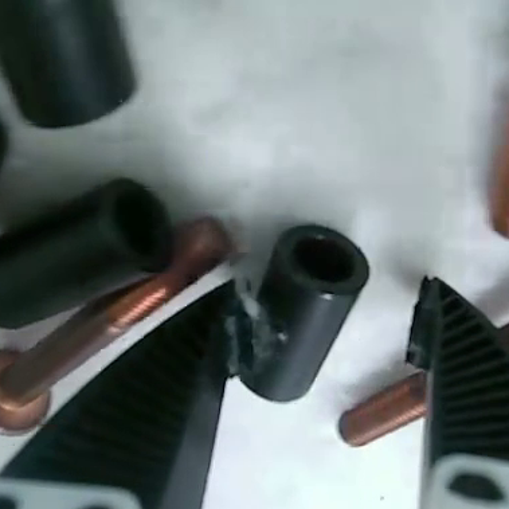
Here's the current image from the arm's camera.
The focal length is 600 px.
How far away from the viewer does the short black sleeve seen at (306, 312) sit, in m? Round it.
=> About 0.12m from the camera.
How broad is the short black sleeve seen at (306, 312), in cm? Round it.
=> 2cm or so.
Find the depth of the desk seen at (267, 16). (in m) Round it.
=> 0.10m, roughly.
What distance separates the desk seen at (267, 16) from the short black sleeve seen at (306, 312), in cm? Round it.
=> Approximately 6cm.
